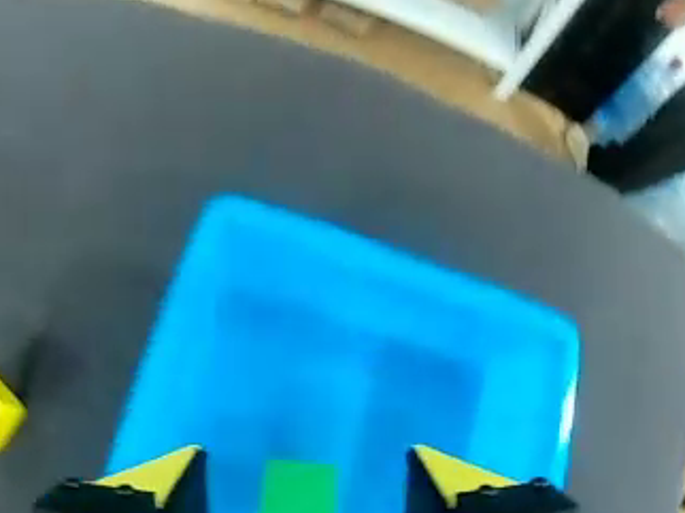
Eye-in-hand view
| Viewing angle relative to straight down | 26° |
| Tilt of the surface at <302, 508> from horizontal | 13° |
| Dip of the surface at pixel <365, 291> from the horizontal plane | 85° |
